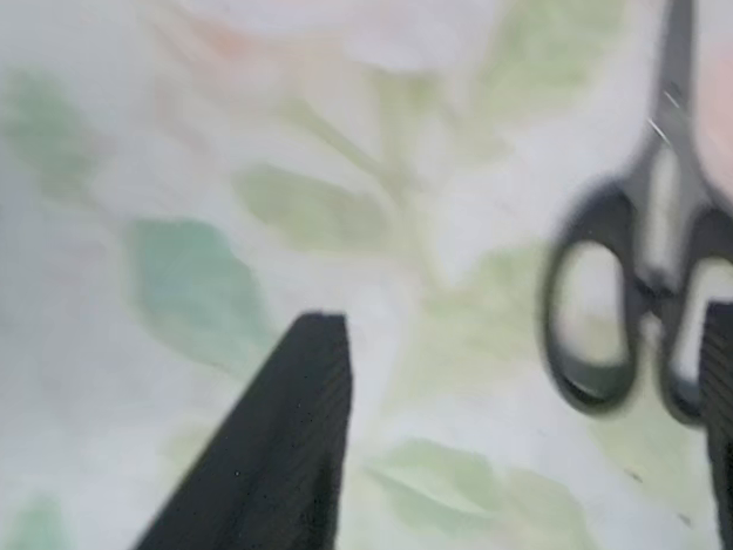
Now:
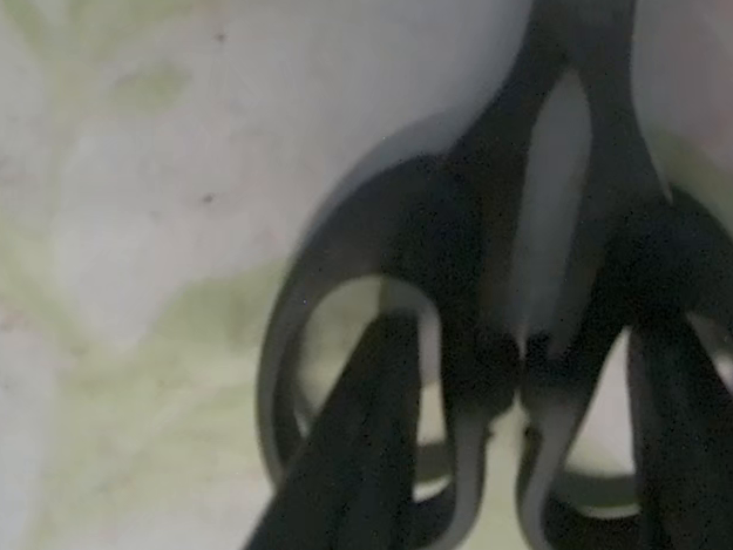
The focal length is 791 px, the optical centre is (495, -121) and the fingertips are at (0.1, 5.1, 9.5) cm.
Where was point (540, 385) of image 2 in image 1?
[664, 304]
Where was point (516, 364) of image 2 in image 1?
[653, 293]
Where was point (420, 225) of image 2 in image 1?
[600, 211]
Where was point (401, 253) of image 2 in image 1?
[592, 221]
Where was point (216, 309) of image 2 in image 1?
[498, 265]
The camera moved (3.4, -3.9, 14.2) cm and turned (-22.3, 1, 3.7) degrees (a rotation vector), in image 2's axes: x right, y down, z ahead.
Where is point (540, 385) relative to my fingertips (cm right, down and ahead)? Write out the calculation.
Same point in image 1: (664, 304)
Lens distortion: small
With the camera's turn undone = (664, 304) rotated by (22.3, -1, -3.7) degrees = (646, -49)
Shift in y = -49 - 385 = -434 px
Pixels from centre = -49 - (-121) = 72 px
Depth = (focal length × move down - pixels from centre × move ahead) / shift = (791 × (-3.9) - 72 × 14.2) / (-434) = (-3084.9 - 1022.4) / (-434) = -4107.3 / (-434) = 9.5 cm
Right of the camera ≈ 0.5 cm
Down from the camera ≈ 5.6 cm
From the fingertips = (right, down, depth) - fingertips = (0.5, 5.6, 9.5) - (0.1, 5.1, 9.5) = (0.4, 0.5, 0.0) cm
Would closing now pinch that exact spot? yes
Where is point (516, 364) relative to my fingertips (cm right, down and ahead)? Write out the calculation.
Same point in image 1: (653, 293)
Lens distortion: small
With the camera's turn undone = (653, 293) rotated by (22.3, -1, -3.7) degrees = (636, -57)
Shift in y = -57 - 364 = -421 px
Pixels from centre = -57 - (-121) = 64 px
Depth = (focal length × move down - pixels from centre × move ahead) / shift = (791 × (-3.9) - 64 × 14.2) / (-421) = (-3084.9 - 908.8) / (-421) = -3993.7 / (-421) = 9.5 cm
Right of the camera ≈ 0.2 cm
Down from the camera ≈ 5.4 cm
From the fingertips = (right, down, depth) - fingertips = (0.2, 5.4, 9.5) - (0.1, 5.1, 9.5) = (0.1, 0.3, 0.0) cm
Would closing now pinch that exact spot? yes
